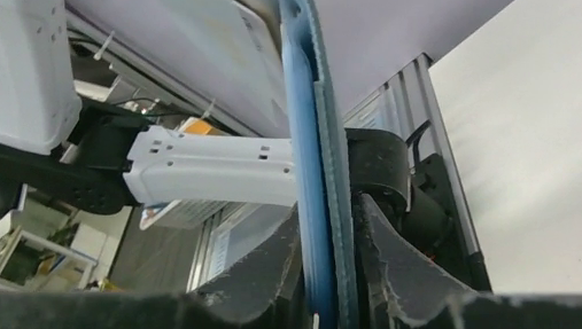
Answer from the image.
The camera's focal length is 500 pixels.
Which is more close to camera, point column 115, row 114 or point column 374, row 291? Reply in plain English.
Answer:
That's point column 374, row 291.
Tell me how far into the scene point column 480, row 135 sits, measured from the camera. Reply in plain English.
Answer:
The camera is 21.2in from point column 480, row 135.
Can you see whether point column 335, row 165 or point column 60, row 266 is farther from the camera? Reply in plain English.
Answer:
Probably point column 60, row 266.
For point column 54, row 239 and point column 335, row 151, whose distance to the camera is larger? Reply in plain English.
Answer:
That would be point column 54, row 239.
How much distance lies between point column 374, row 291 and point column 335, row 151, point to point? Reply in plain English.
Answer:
1.1in
